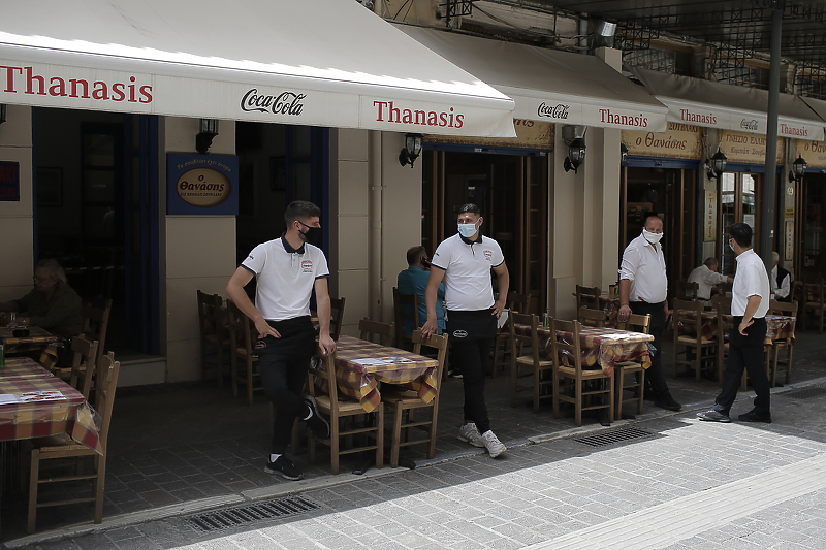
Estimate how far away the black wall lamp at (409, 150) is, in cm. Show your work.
Endpoints: (415, 133), (404, 166)
Real size ~ 39.8 cm
Size in pixels = sqrt((415 - 404)**2 + (166 - 133)**2) = 35 px
Focal length ~ 820 px
Distance from the camera = focal length * real size / size in pixels = 820 * 39.8 / 35 = 932.5 cm
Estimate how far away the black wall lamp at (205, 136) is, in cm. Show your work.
Endpoints: (211, 118), (201, 153)
Real size ~ 37.1 cm
Size in pixels = sqrt((211 - 201)**2 + (153 - 118)**2) = 36 px
Distance from the camera = focal length * real size / size in pixels = 820 * 37.1 / 36 = 845.1 cm
